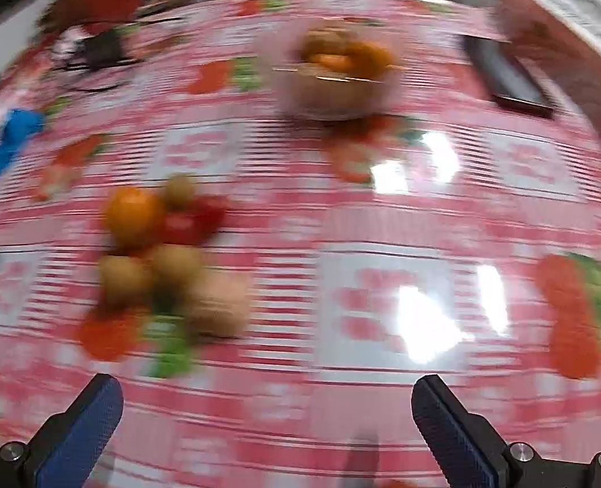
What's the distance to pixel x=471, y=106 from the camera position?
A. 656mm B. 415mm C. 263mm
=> C
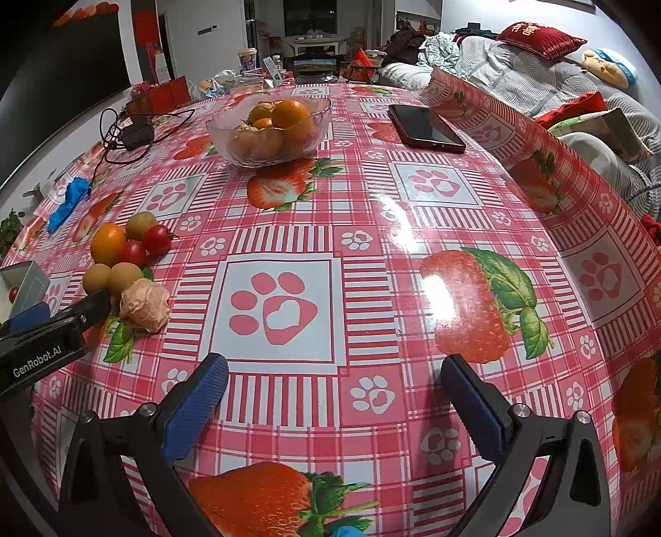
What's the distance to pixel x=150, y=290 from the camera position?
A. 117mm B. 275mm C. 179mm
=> A
